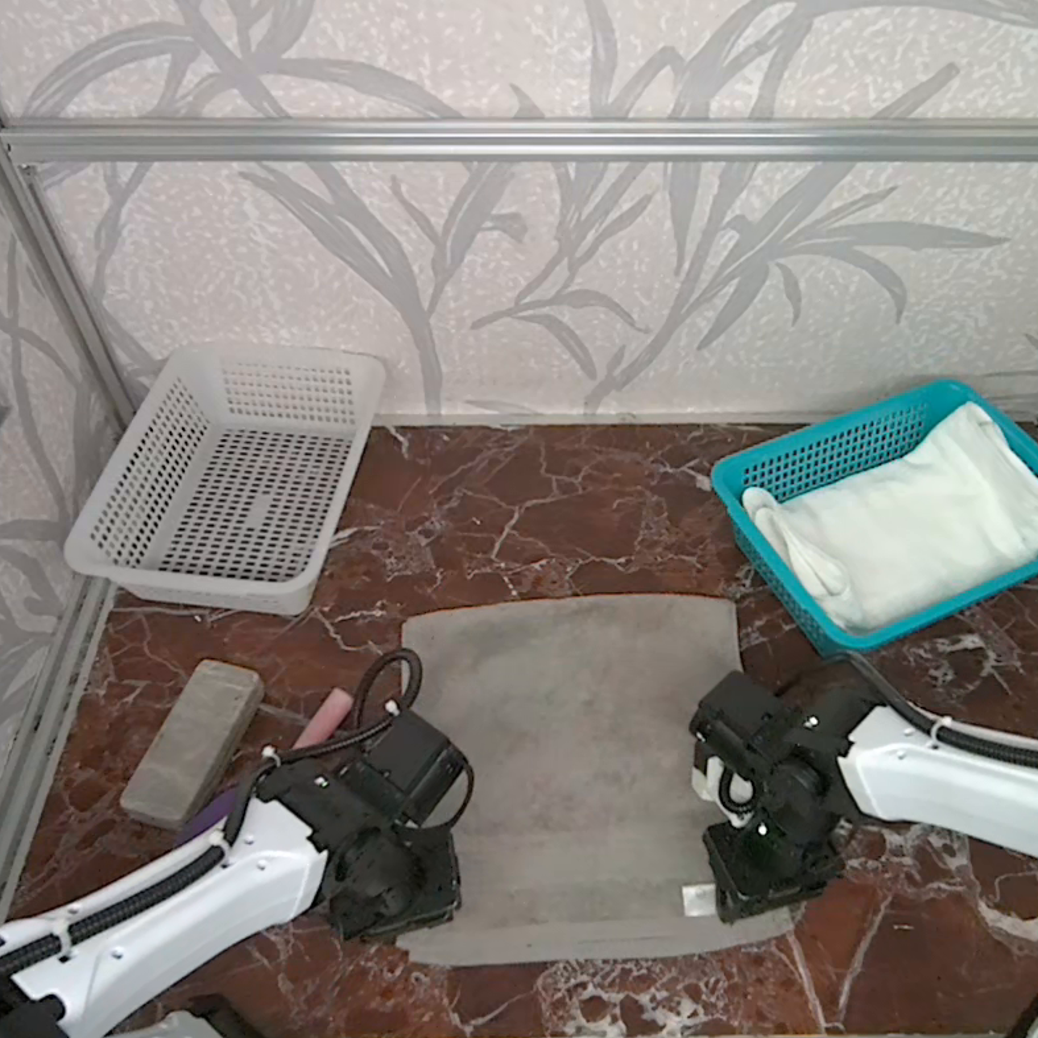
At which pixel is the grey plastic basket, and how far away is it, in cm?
(239, 463), 120.4 cm
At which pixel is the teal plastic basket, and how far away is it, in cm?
(850, 442), 112.9 cm
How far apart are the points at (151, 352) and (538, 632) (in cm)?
60.5
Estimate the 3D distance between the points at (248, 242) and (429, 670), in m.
0.519
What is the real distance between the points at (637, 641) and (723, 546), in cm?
17.4
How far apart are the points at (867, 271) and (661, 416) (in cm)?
31.4
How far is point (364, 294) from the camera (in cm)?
114.4
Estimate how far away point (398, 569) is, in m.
1.108
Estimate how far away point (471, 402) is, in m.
1.271
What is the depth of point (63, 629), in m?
1.112
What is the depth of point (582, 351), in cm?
121.7
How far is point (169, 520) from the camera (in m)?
1.140
